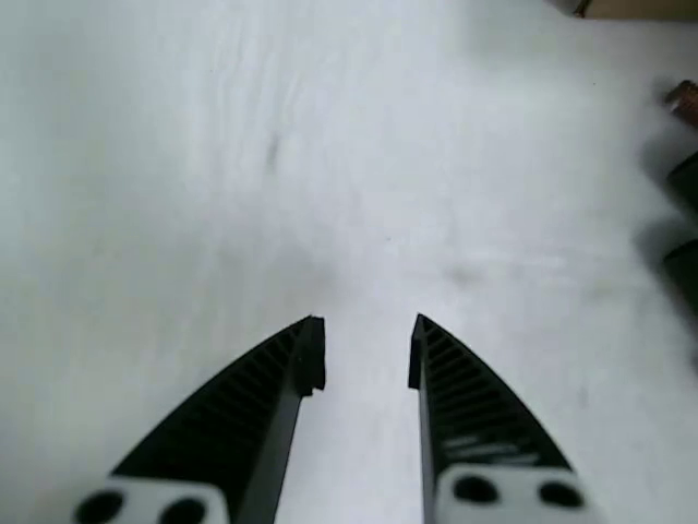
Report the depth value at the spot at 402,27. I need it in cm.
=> Approx. 17.1 cm.
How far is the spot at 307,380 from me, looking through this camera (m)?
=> Approx. 0.123 m.
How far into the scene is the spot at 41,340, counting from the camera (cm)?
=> Approx. 16.8 cm.
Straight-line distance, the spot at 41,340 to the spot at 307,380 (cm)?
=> Approx. 10.4 cm.
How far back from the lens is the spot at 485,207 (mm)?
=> Approx. 163 mm.
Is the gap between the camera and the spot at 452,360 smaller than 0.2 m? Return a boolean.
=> True
